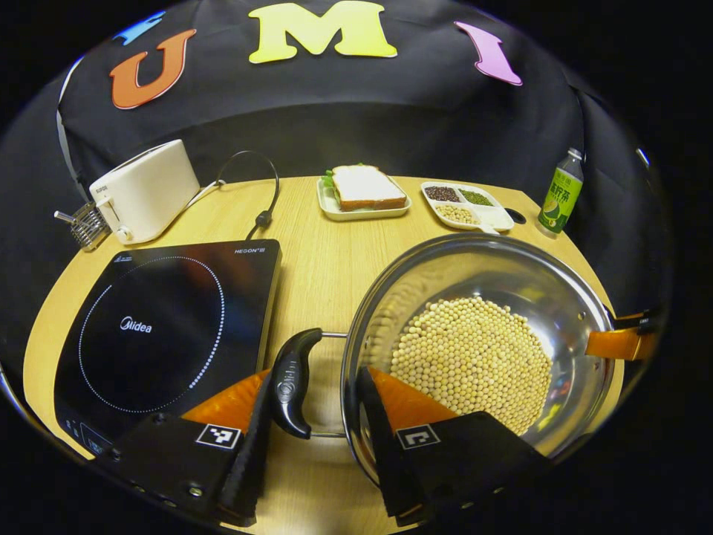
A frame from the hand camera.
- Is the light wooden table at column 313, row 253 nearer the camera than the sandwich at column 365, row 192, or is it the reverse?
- the light wooden table
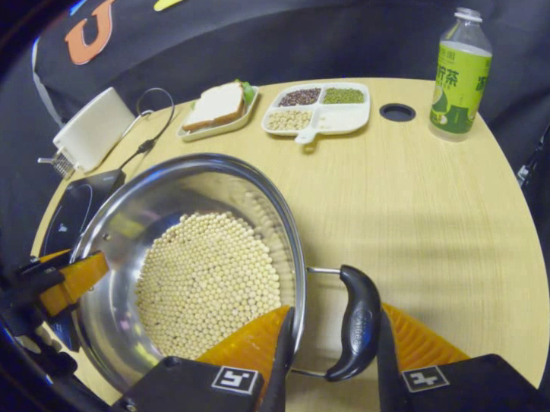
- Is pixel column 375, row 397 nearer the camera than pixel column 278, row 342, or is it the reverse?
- pixel column 278, row 342
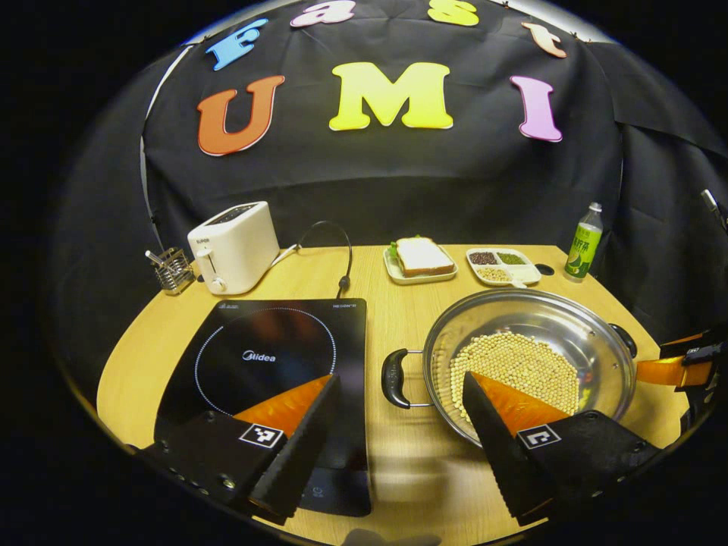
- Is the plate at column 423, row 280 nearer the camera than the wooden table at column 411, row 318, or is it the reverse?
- the wooden table
